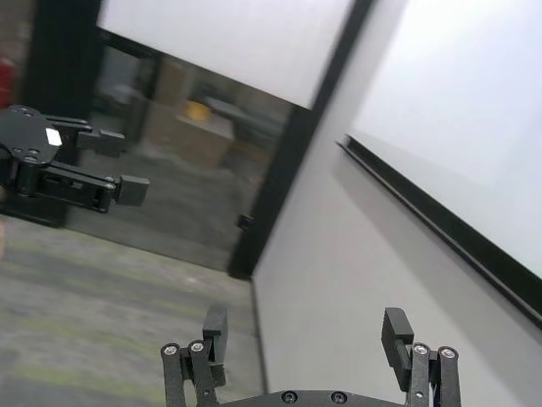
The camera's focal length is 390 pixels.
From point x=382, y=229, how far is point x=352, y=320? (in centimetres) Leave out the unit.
27
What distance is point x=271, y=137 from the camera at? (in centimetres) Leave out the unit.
195
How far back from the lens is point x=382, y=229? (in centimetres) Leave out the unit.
107
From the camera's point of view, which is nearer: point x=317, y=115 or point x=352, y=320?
point x=352, y=320
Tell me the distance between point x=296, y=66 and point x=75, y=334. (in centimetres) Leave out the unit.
146
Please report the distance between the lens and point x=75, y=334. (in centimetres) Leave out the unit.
146
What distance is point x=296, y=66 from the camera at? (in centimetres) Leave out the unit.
179
